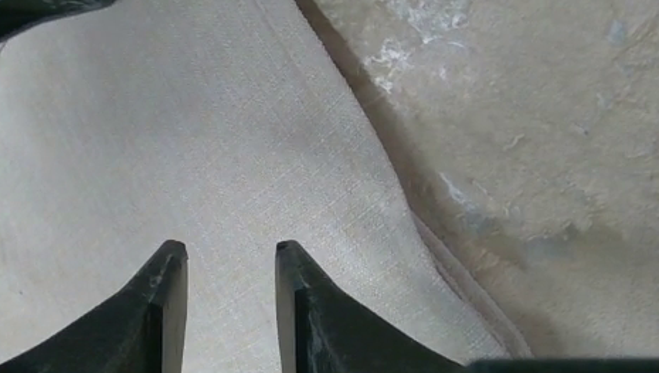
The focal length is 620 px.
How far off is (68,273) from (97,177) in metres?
0.052

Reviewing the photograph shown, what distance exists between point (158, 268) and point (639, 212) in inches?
4.55

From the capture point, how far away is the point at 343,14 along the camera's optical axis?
7.38 inches

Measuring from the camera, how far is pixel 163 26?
220mm

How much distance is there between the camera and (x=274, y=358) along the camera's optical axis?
0.215 meters

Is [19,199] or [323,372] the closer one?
[323,372]

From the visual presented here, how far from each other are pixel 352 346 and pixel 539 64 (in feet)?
0.354

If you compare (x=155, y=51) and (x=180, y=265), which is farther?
(x=155, y=51)

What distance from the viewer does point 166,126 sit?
22.5 centimetres

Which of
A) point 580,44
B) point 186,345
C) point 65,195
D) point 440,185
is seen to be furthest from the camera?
point 65,195

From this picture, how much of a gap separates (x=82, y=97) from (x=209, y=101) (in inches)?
2.71

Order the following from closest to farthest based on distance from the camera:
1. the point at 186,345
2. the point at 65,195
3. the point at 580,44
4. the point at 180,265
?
the point at 180,265 < the point at 580,44 < the point at 186,345 < the point at 65,195

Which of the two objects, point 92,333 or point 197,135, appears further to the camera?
point 197,135

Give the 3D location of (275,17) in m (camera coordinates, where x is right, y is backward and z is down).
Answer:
(-0.018, -0.197, -0.054)

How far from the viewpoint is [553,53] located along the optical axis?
0.163 meters

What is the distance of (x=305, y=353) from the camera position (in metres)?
0.092

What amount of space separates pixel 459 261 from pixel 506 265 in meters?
0.013

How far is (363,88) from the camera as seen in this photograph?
0.616 ft

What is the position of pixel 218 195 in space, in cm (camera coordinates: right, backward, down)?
(-4.0, -21.8, 0.3)

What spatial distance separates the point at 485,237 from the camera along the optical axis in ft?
0.583

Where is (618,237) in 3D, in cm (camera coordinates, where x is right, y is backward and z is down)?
(7.0, -16.2, 1.3)

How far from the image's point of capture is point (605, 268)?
165 mm
